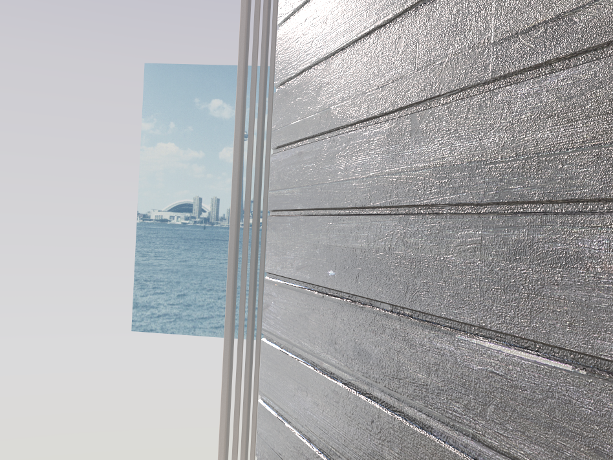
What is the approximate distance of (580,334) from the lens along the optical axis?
468 millimetres

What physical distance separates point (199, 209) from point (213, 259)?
109 inches

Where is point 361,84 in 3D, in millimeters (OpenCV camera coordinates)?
(79, -212, 835)

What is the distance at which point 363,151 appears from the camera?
2.68 ft

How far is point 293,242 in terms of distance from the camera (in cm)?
104

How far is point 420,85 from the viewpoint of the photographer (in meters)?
0.70

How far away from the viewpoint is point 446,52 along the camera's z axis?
65cm

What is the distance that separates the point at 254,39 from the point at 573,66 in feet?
4.16

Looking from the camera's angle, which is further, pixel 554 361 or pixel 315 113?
pixel 315 113

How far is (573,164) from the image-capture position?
1.58 ft

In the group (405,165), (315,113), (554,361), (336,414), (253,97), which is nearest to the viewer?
(554,361)

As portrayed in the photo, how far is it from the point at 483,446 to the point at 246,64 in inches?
52.8

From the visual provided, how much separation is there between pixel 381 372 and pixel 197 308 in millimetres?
31269

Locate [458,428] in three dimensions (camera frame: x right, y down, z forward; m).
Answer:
(0.16, 0.21, 0.60)

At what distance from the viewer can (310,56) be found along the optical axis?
101 centimetres

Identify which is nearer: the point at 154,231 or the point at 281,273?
the point at 281,273

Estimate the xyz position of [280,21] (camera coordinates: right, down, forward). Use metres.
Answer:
(-0.05, -0.42, 1.16)

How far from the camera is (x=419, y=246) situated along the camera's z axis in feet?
2.23

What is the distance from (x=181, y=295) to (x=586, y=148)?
31788 millimetres

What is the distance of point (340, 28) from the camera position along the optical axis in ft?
2.97

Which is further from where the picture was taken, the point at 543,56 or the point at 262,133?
the point at 262,133

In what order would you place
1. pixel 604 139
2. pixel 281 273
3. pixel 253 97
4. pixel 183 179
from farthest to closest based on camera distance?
pixel 183 179 > pixel 253 97 > pixel 281 273 > pixel 604 139

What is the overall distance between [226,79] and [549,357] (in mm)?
31986
